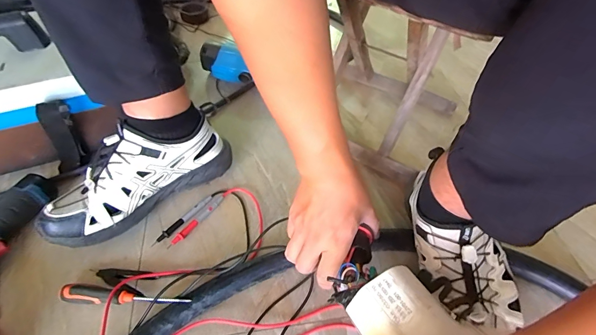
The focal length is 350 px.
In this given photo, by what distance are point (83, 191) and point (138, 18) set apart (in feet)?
0.816

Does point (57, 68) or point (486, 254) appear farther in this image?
point (57, 68)

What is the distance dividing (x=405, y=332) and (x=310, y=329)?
0.155 meters

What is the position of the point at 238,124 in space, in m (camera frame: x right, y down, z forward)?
(-0.112, -0.080, 0.667)

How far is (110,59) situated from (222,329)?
34.7 cm

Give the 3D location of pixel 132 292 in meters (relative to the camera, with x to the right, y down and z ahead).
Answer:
(-0.203, 0.154, 0.436)

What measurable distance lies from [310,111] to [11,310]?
1.503ft

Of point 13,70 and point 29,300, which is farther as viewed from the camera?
point 13,70

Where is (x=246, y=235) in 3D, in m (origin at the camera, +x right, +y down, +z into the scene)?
(-0.076, 0.100, 0.517)

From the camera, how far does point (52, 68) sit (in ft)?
1.651

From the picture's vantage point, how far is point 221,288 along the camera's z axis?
43.5 cm

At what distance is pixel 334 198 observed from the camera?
374 mm

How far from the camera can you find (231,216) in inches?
21.21

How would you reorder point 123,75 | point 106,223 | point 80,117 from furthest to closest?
point 80,117, point 106,223, point 123,75

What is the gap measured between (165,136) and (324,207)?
250 mm

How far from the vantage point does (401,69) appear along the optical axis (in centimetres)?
81.2

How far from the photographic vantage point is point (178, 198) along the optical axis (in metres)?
0.560

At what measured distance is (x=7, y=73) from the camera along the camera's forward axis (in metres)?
0.506

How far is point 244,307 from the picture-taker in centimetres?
44.7

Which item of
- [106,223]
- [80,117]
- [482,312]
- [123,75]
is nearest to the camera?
[482,312]

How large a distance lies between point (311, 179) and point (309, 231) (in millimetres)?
59

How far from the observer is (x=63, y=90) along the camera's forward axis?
1.700 feet
